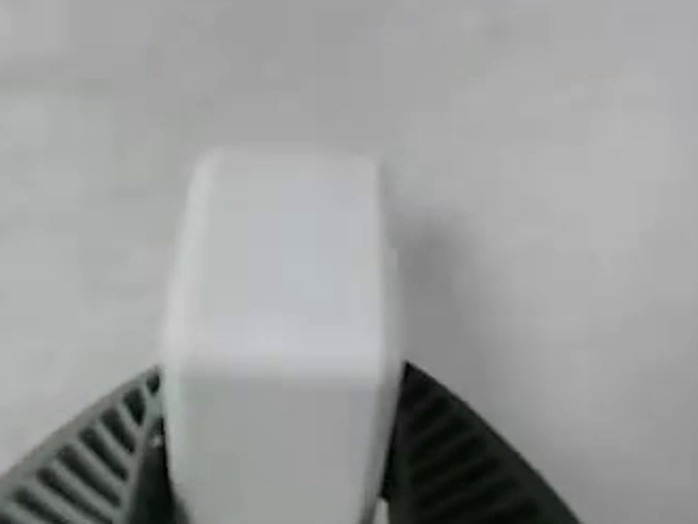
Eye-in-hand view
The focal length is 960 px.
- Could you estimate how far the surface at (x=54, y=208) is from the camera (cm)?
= 13.7
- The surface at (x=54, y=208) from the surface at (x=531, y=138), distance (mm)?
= 69
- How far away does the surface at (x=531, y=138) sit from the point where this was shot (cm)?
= 13.2
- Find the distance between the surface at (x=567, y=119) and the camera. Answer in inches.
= 5.2
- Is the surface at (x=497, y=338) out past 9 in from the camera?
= no
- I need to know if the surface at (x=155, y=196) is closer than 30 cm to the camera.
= yes
